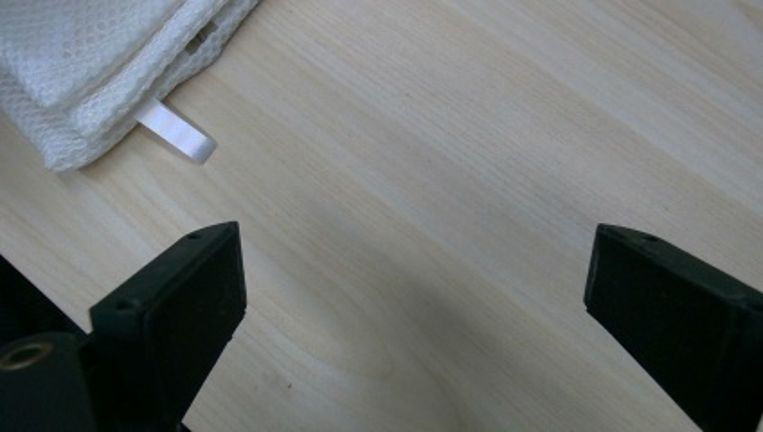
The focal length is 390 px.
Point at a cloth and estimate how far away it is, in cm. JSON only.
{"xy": [99, 54], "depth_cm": 13.9}
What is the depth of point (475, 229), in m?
0.145
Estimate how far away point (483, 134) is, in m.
0.150
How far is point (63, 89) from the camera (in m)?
0.136
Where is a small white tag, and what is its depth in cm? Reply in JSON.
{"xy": [155, 116], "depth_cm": 15.3}
